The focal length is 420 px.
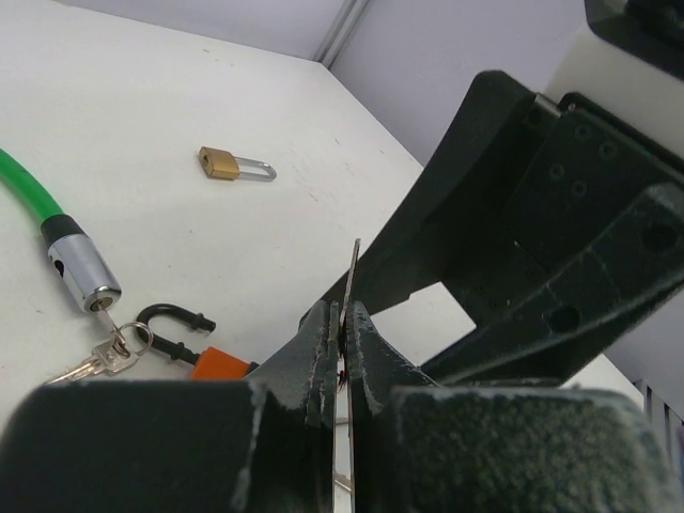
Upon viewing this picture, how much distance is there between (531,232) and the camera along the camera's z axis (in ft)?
0.514

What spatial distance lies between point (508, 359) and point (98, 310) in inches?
7.95

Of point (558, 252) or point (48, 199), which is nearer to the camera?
point (558, 252)

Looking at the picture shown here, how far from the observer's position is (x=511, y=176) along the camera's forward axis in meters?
0.158

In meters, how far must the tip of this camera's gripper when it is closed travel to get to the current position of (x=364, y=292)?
0.023

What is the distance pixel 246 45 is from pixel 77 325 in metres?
0.536

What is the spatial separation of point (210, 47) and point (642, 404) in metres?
0.709

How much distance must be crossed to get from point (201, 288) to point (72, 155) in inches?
5.19

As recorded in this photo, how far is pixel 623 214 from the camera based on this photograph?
115mm

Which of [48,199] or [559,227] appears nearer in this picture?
[559,227]

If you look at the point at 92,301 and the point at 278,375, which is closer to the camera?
the point at 278,375

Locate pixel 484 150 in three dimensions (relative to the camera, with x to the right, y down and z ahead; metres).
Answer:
(0.050, -0.039, 0.146)

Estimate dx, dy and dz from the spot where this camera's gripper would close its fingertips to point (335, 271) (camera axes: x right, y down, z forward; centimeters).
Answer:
(-0.7, -0.8, 21.2)

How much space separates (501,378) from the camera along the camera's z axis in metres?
0.151

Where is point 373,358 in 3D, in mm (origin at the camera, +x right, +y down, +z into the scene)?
(7, 21, 91)

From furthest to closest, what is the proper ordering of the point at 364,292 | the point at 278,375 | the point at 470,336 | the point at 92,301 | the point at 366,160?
the point at 366,160, the point at 92,301, the point at 364,292, the point at 470,336, the point at 278,375

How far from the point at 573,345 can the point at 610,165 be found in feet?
0.201

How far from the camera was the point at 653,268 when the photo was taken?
11.0 centimetres

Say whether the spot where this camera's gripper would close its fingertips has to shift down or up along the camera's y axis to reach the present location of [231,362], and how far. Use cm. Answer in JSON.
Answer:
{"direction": "down", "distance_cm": 3.8}

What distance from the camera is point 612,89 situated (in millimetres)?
132

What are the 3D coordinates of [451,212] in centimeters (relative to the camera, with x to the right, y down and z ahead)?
(4.2, -1.9, 16.2)

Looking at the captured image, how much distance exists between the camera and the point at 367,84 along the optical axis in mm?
725

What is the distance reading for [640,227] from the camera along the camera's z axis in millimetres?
112

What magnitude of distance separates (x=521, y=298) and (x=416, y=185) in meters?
0.058

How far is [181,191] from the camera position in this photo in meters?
0.322

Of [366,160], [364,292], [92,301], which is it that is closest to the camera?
[364,292]

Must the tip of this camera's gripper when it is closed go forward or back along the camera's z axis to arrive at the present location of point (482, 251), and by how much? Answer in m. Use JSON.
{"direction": "forward", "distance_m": 0.029}
